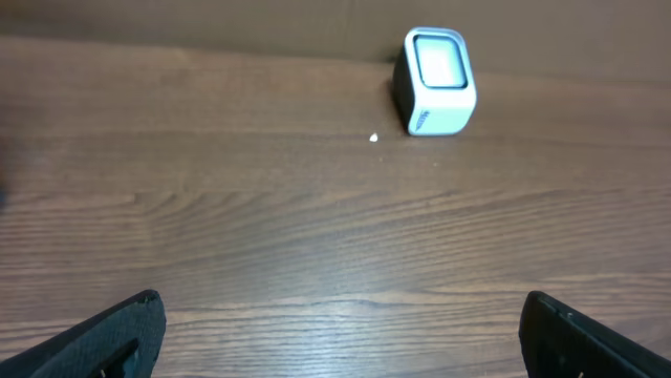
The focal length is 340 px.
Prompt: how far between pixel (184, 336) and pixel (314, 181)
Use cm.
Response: The distance from pixel (184, 336) to pixel (314, 181) is 20 cm.

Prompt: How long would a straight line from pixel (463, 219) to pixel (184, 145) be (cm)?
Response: As the crow flies, pixel (463, 219) to pixel (184, 145) is 34 cm.

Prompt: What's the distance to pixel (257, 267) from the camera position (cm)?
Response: Measured from the camera, pixel (257, 267) is 33 cm away.

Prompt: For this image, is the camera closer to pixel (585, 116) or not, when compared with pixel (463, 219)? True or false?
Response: false

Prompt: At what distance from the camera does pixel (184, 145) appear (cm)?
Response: Pixel (184, 145) is at a depth of 40 cm.

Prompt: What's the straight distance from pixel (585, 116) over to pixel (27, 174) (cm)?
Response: The direct distance between pixel (585, 116) and pixel (27, 174) works out to 78 cm.

